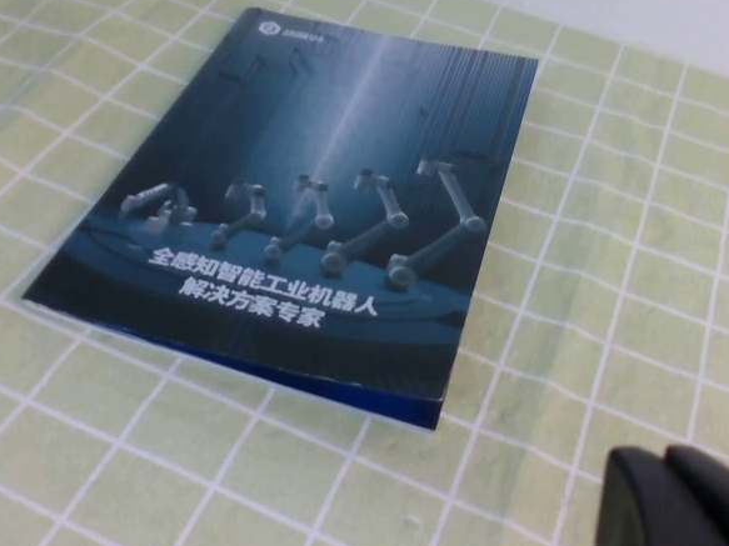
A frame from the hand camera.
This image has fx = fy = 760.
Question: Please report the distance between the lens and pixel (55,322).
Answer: 37.8 cm

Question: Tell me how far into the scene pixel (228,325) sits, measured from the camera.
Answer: 38.1 cm

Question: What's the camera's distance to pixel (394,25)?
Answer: 57.9 cm

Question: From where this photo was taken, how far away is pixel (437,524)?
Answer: 33.1 cm

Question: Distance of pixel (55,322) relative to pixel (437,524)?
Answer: 20.9 cm

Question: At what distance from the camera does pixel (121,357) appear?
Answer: 36.8 cm

